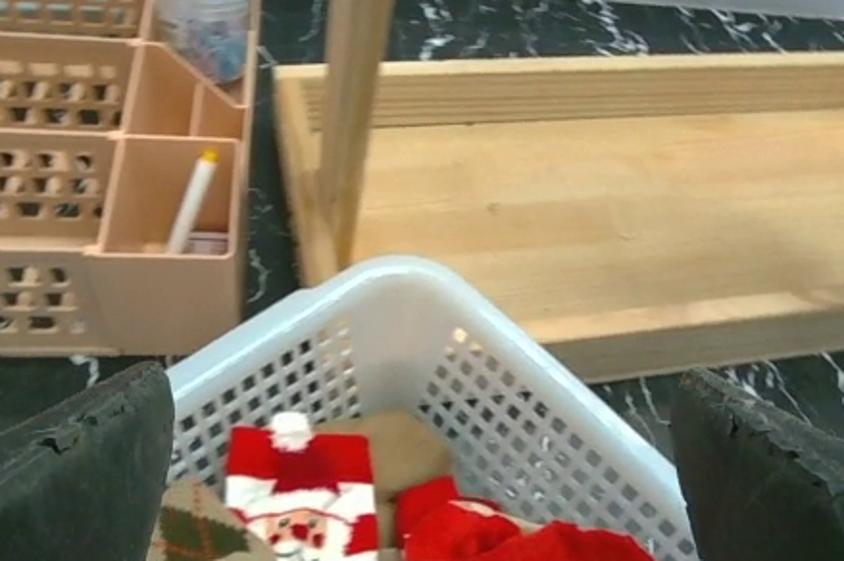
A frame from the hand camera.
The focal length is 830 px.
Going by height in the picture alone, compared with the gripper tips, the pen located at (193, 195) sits higher.
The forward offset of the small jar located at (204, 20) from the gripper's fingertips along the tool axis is 0.376 metres.
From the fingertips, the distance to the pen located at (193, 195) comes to 0.332 metres.
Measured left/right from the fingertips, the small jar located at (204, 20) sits 0.140 metres left.
